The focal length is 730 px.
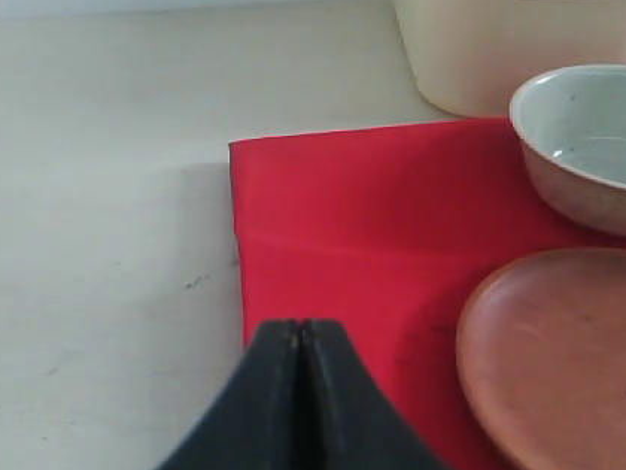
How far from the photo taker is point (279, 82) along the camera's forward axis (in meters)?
0.54

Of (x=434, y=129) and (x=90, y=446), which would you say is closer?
(x=90, y=446)

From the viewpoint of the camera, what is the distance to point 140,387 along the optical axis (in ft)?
1.08

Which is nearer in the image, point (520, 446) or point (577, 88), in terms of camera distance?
point (520, 446)

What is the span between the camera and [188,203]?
0.43 metres

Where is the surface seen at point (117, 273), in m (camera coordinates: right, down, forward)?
(-0.102, 0.020, 0.384)

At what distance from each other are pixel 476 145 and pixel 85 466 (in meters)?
0.28

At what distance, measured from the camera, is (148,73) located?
1.821ft

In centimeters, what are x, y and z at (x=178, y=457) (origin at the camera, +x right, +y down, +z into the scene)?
(-1.4, 2.3, 7.8)

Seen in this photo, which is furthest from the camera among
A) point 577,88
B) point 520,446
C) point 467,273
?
point 577,88

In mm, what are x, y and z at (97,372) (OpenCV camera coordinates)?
(-97, 61, 335)

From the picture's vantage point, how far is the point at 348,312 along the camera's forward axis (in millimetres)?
348

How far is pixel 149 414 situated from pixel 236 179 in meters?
0.16

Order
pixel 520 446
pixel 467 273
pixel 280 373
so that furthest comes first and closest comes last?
pixel 467 273
pixel 520 446
pixel 280 373

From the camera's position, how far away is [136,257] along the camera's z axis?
0.39 meters

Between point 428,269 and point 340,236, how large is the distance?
0.05 m

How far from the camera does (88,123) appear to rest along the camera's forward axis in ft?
1.64

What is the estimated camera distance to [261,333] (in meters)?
0.11

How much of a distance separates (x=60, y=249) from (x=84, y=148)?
0.10 metres

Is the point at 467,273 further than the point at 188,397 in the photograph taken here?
Yes

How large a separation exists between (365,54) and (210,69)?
0.12 m

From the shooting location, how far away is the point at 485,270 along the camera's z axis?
0.37 m
